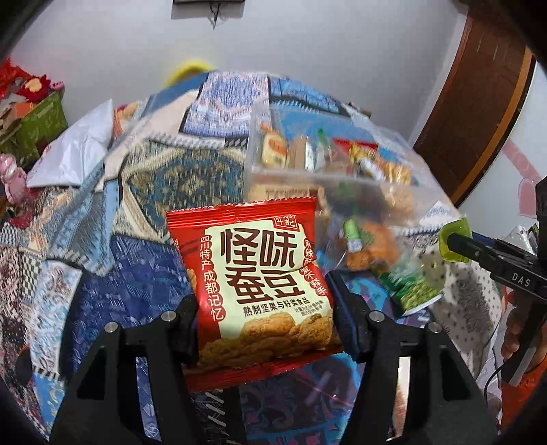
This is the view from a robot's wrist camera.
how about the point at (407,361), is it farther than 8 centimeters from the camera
Yes
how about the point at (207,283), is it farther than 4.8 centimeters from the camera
Yes
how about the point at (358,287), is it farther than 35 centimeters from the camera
No
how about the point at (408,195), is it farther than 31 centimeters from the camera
No
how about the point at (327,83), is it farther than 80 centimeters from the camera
Yes
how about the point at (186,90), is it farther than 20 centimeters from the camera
Yes
